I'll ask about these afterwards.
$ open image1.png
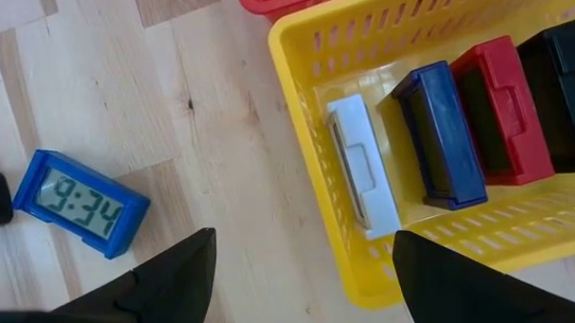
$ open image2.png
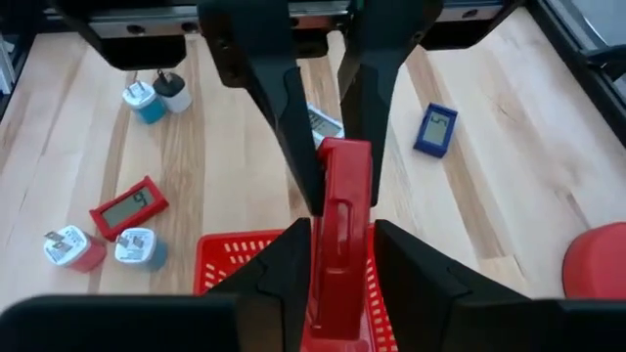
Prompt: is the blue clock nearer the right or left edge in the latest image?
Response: right

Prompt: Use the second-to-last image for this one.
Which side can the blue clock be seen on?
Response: left

